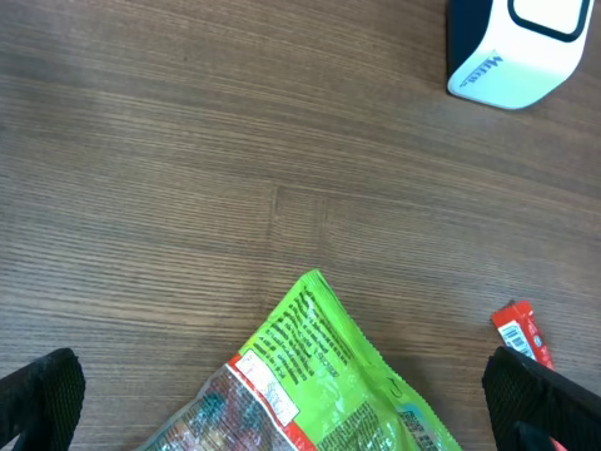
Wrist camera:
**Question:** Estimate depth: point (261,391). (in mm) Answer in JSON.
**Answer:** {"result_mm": 213}

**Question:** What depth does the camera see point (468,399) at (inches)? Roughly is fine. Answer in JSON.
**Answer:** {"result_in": 11}

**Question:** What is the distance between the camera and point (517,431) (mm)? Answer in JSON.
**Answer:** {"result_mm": 85}

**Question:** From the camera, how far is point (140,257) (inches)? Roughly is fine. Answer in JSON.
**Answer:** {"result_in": 9}

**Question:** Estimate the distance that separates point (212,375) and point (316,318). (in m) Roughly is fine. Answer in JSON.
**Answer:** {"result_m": 0.07}

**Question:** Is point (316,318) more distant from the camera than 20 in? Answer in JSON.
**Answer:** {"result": false}

